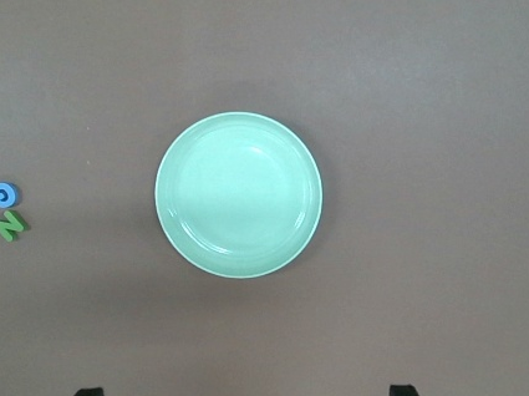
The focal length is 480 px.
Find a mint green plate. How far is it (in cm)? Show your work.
Location: (239, 193)
Edge pixels: (154, 194), (321, 194)
Apparent size = 321 - 154 = 167 px
Actual size: about 19.8 cm
Distance = focal length * actual size / apparent size = 480 * 19.8 / 167 = 56.9 cm
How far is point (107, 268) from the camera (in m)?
0.617
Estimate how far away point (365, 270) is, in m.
0.606
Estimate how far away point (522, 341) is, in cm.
61.5
